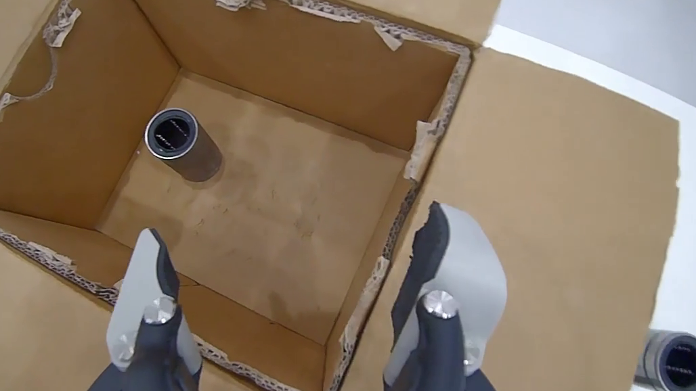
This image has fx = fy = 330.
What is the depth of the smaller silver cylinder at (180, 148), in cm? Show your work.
True size ≈ 4.5 cm
Edges: (166, 163), (202, 127)
Size in pixels = √((202 - 166)² + (163 - 127)²) = 51 px
Distance = focal length · true size / size in pixels = 330 · 4.5 / 51 = 29.1 cm
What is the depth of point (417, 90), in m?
0.241
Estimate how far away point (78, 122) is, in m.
0.292
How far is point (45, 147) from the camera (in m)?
0.270
